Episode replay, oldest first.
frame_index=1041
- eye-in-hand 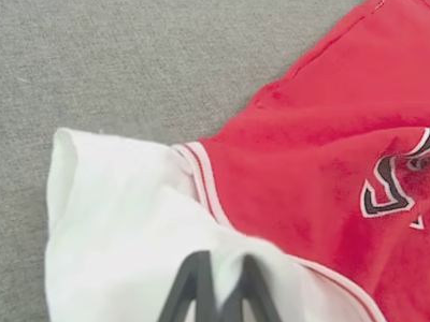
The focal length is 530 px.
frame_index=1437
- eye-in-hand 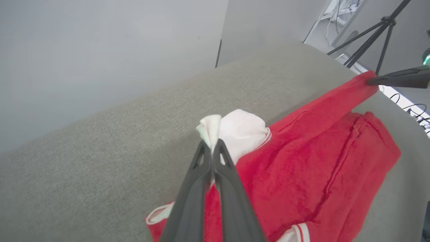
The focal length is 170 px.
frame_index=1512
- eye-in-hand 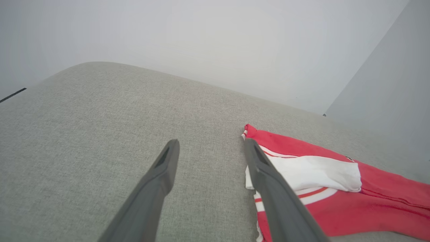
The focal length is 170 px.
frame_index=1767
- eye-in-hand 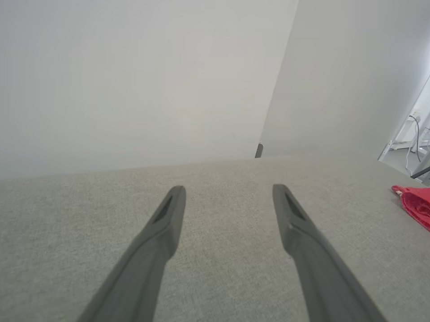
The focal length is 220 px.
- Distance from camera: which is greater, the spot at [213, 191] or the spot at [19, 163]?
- the spot at [19, 163]
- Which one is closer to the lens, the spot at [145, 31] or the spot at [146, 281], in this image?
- the spot at [146, 281]
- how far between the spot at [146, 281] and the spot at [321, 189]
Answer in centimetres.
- 32.7 centimetres
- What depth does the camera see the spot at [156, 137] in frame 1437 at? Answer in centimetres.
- 25.8 centimetres
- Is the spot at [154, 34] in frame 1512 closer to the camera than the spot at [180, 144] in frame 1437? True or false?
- false
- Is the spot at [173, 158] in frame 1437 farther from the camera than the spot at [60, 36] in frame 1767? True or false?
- false
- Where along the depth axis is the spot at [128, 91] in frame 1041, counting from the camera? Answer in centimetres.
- 23.7 centimetres
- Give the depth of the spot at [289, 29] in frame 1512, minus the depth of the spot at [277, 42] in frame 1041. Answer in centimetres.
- 27.7 centimetres
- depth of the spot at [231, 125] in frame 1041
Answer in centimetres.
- 23.0 centimetres
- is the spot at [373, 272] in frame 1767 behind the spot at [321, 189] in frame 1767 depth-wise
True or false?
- false
